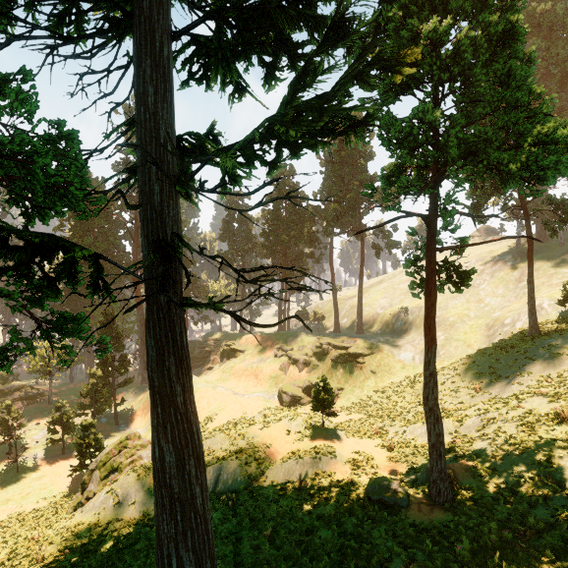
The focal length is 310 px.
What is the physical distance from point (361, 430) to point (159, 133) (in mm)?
22733

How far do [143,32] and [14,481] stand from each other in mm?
40684

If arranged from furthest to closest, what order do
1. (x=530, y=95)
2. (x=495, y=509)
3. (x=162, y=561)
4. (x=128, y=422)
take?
(x=128, y=422), (x=495, y=509), (x=530, y=95), (x=162, y=561)

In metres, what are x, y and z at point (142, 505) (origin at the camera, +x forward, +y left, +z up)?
(18.48, 8.48, -13.35)

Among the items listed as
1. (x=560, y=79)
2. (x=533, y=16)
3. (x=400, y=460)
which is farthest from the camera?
(x=560, y=79)

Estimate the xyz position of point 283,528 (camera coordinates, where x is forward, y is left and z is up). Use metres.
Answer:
(13.16, 0.02, -10.50)

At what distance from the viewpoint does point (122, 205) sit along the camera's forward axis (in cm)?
5579

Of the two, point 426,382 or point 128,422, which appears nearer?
point 426,382

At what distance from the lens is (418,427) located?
815 inches

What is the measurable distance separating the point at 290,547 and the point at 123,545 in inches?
374

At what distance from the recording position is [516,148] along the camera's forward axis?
11.3 m

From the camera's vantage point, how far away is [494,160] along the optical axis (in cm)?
983

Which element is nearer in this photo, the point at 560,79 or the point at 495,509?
the point at 495,509

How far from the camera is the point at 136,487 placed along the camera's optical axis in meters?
19.8

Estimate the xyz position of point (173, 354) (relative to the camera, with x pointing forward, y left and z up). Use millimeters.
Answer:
(10296, 3646, -2332)

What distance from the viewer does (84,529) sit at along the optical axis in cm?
1831

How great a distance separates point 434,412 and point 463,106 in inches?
492

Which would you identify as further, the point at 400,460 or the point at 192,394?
the point at 400,460

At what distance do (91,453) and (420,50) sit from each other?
3581cm

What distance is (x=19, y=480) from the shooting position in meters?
30.7

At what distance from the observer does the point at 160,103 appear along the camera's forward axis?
36.2ft

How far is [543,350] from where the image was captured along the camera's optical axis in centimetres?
2347

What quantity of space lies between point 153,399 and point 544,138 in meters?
14.0
